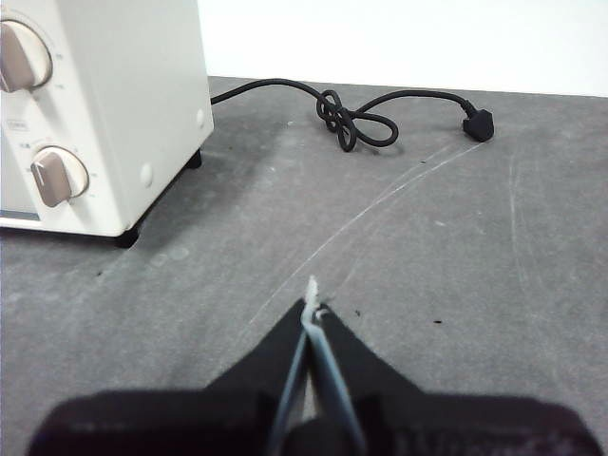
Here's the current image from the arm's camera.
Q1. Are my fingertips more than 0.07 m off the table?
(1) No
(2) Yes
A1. 2

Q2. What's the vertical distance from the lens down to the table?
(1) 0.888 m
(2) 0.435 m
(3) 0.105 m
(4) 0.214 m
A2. 4

